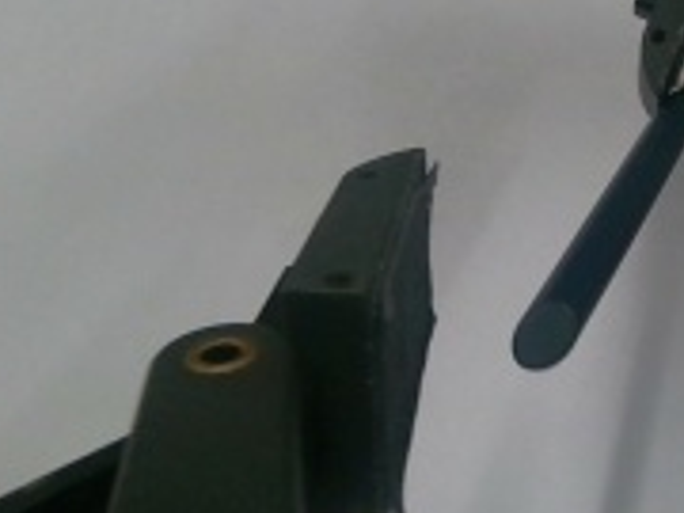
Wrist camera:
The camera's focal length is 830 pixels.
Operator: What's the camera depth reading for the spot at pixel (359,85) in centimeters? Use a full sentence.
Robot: From the lens, the spot at pixel (359,85) is about 28.6 centimetres away.
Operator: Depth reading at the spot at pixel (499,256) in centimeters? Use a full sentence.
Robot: The distance between the lens and the spot at pixel (499,256) is 23.6 centimetres.
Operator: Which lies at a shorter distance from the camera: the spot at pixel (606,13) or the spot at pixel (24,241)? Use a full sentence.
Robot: The spot at pixel (606,13) and the spot at pixel (24,241) differ in depth, and the closer of them is the spot at pixel (24,241).
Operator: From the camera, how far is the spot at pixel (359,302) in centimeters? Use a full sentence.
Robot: The camera is separated from the spot at pixel (359,302) by 7.6 centimetres.
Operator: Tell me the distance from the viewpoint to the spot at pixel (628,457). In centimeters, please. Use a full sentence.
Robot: The image puts the spot at pixel (628,457) at a depth of 19.4 centimetres.
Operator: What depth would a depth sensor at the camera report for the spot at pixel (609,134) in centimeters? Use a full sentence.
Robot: The z-distance from the camera to the spot at pixel (609,134) is 28.4 centimetres.
